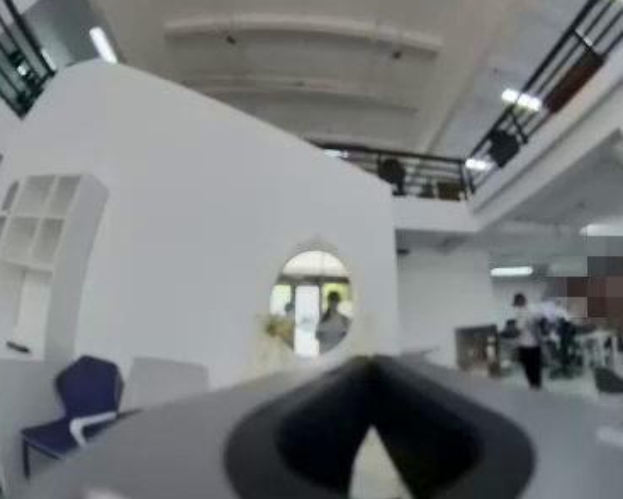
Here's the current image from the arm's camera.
From the viewpoint of this shot, is point (x=433, y=33) under 100 cm away? -> Nope
Is point (x=474, y=253) or point (x=241, y=145) the nearer one? -> Point (x=241, y=145)
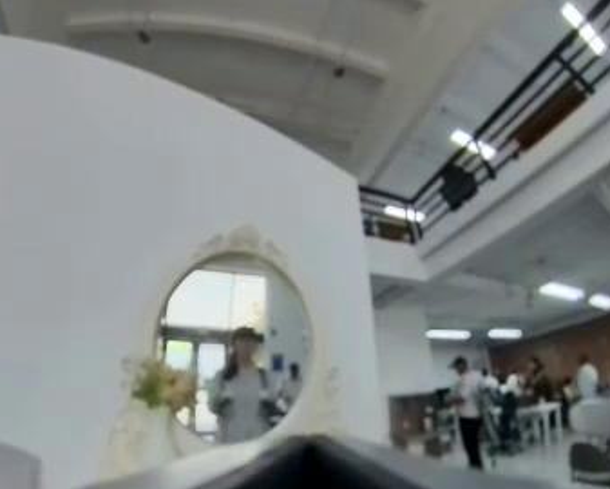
From the viewpoint of this shot, is point (x=333, y=232) under 130 cm away? -> Yep
Is point (x=475, y=316) or point (x=200, y=62) the nearer one? -> Point (x=200, y=62)
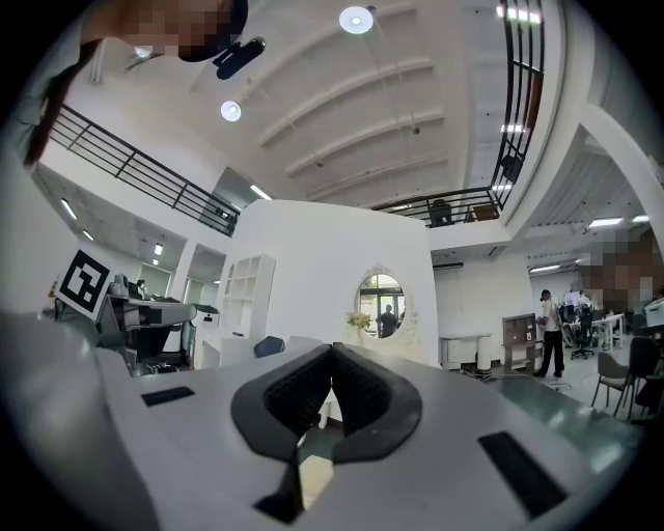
From the viewpoint of this shot, is point (x=267, y=149) under 800 cm away? -> Yep
Is point (x=338, y=229) or point (x=424, y=202) the nearer one? -> Point (x=338, y=229)
